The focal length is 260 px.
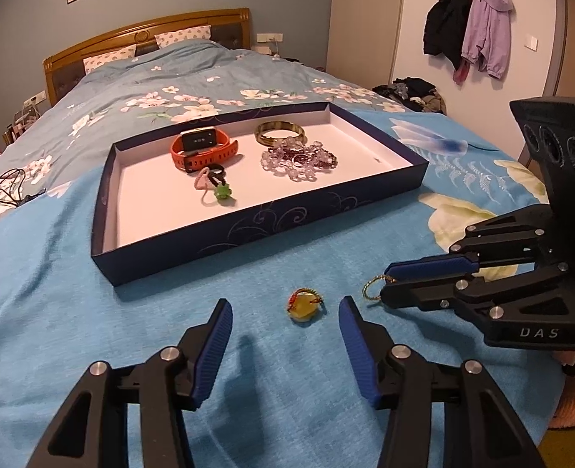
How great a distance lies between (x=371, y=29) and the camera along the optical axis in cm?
157.9

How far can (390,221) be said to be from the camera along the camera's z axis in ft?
0.676

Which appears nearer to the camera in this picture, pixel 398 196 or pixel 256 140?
pixel 398 196

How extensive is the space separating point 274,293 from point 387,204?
13.6 cm

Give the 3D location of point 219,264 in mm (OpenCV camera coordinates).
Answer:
(-45, 20, 167)

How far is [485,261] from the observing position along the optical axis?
5.05 inches

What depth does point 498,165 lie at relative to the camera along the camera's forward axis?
0.332m

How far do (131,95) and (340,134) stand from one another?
729 millimetres

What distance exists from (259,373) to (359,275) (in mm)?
90

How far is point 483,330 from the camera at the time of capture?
87 millimetres

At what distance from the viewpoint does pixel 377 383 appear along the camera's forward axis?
6.5 cm

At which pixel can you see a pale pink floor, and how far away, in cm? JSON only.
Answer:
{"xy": [185, 205], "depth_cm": 20.7}

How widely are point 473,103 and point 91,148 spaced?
1875mm

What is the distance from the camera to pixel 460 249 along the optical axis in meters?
0.133

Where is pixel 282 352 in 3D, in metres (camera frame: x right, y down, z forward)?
(-0.003, 0.064, 0.127)

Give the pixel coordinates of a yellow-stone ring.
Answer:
[303,304]

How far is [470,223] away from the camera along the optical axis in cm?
21.1

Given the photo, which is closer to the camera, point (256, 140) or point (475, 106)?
point (256, 140)
